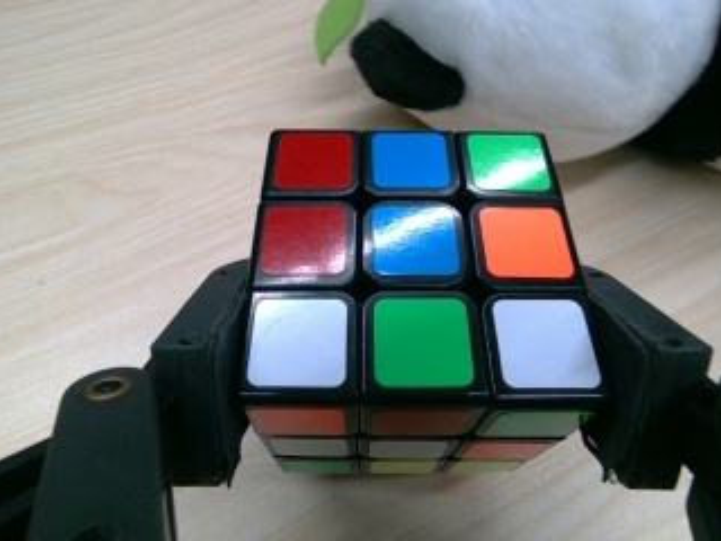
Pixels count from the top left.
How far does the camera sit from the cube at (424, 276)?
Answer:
around 78 mm
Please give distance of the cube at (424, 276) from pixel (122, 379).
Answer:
around 46 mm
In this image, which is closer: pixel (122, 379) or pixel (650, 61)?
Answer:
pixel (122, 379)
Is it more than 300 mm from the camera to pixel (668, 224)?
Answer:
no
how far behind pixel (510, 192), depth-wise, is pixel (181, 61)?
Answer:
around 150 mm
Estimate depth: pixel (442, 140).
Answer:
around 92 mm
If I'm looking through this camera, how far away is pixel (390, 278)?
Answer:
around 78 mm
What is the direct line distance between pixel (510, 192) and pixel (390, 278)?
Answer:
around 28 mm
